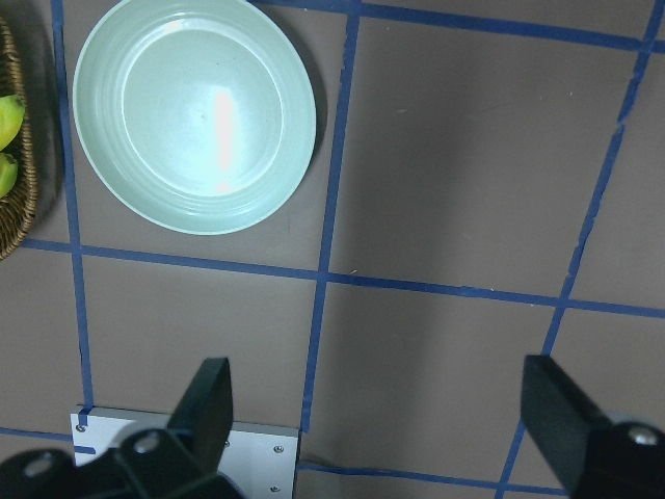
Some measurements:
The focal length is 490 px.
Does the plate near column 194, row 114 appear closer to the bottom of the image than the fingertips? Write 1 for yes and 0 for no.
0
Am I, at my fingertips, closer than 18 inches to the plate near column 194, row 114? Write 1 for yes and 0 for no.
1
